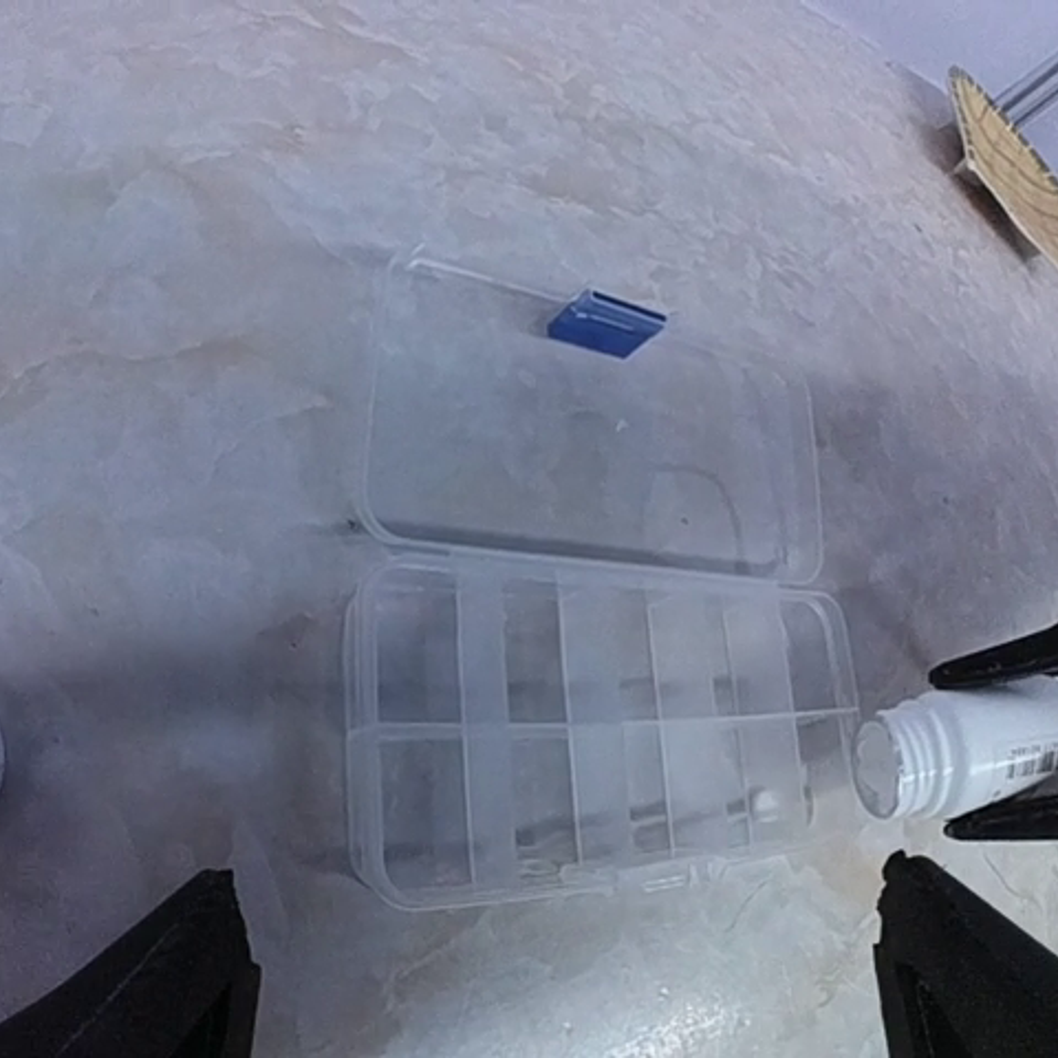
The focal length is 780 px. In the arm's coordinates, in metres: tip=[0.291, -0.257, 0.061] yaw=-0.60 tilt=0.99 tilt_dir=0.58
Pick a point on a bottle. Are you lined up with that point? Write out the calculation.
Bottle: at (940, 754)
Going straight down, the gripper lands at: (419, 899)
Error right in the picture ≈ 0.104 m
Error up in the picture ≈ 0.024 m
Picture right, in the arm's axes = (cos(yaw), sin(yaw)) = (cos(-0.60), sin(-0.60)) = (0.825, -0.565)
Picture up, in the arm's axes = (-sin(yaw), cos(yaw)) = (0.565, 0.825)
Move = error right × picture right + error up × picture up = 0.104 × (0.825, -0.565) + 0.024 × (0.565, 0.825) = (0.099, -0.039) m
Goal = tip + move = (0.291, -0.257) + (0.099, -0.039) = (0.390, -0.296) m
Length of the move = √(0.099² + (-0.039)²) = 0.106 m
Lined up (within 0.02 m)? 0.106 ≥ 0.02, so no
